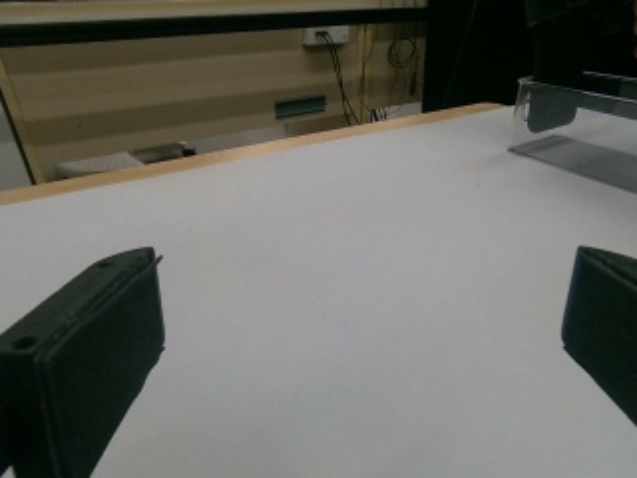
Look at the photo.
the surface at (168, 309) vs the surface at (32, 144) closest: The surface at (168, 309)
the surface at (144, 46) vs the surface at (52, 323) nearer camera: The surface at (52, 323)
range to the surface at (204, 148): 1.512 metres
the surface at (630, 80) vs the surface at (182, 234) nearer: The surface at (182, 234)
